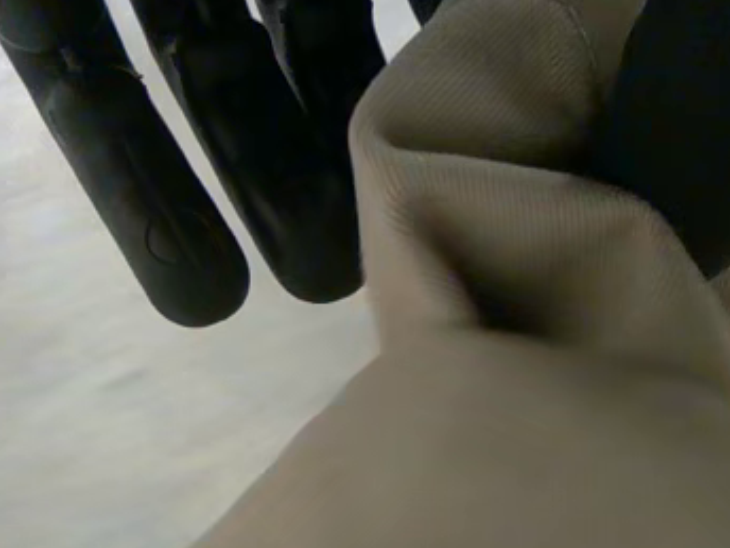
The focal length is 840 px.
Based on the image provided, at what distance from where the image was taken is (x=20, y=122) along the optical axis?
629 millimetres

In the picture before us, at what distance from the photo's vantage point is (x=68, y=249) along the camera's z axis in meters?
0.600

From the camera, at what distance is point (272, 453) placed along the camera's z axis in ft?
1.868

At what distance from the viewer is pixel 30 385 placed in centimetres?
56.3

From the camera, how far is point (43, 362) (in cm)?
57.0

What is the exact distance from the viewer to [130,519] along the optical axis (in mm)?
541

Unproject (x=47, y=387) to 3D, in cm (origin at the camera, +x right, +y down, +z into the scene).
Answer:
(-21.0, 7.6, 56.4)

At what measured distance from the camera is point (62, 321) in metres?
0.581

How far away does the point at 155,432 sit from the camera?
563 mm

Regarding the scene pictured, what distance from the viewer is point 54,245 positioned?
599 millimetres
